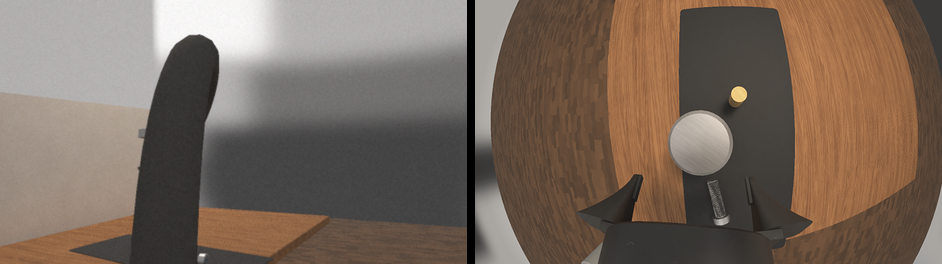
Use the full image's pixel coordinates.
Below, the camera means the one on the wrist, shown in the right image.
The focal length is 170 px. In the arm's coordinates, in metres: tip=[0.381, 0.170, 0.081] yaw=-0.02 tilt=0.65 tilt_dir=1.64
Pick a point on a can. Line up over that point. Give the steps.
Can: pixel (700, 142)
Going straight down, the gripper lands at: (702, 159)
Error right in the image ≈ -0.002 m
Error up in the image ≈ 0.018 m
Image right, in the arm's axes = (cos(yaw), sin(yaw)) = (cos(-0.02), sin(-0.02)) = (1.000, -0.020)
Image up, in the arm's axes = (-sin(yaw), cos(yaw)) = (0.020, 1.000)
Move = error right * image right + error up * image up = -0.002 * (1.000, -0.020) + 0.018 * (0.020, 1.000) = (-0.002, 0.018) m
Goal = tip + move = (0.381, 0.170) + (-0.002, 0.018) = (0.379, 0.188) m
Length of the move = sqrt((-0.002)^2 + 0.018^2) = 0.018 m
Already lined up (within 0.02 m)? 0.018 < 0.02, so yes
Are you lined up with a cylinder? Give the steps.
Cylinder: pixel (737, 96)
Going straight down, the gripper lands at: (702, 159)
Error right in the image ≈ 0.042 m
Error up in the image ≈ 0.078 m
Image right, in the arm's axes = (cos(yaw), sin(yaw)) = (cos(-0.02), sin(-0.02)) = (1.000, -0.020)
Image up, in the arm's axes = (-sin(yaw), cos(yaw)) = (0.020, 1.000)
Move = error right * image right + error up * image up = 0.042 * (1.000, -0.020) + 0.078 * (0.020, 1.000) = (0.044, 0.077) m
Goal = tip + move = (0.381, 0.170) + (0.044, 0.077) = (0.425, 0.247) m
Length of the move = sqrt(0.044^2 + 0.077^2) = 0.089 m
Lined up (within 0.02 m)? 0.089 >= 0.02, so no
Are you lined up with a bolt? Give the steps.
Bolt: pixel (717, 203)
Going straight down, the gripper lands at: (702, 159)
Error right in the image ≈ 0.017 m
Error up in the image ≈ -0.095 m
Image right, in the arm's axes = (cos(yaw), sin(yaw)) = (cos(-0.02), sin(-0.02)) = (1.000, -0.020)
Image up, in the arm's axes = (-sin(yaw), cos(yaw)) = (0.020, 1.000)
Move = error right * image right + error up * image up = 0.017 * (1.000, -0.020) + (-0.095) * (0.020, 1.000) = (0.015, -0.095) m
Goal = tip + move = (0.381, 0.170) + (0.015, -0.095) = (0.396, 0.075) m
Length of the move = sqrt(0.015^2 + (-0.095)^2) = 0.096 m
Lined up (within 0.02 m)? 0.096 >= 0.02, so no
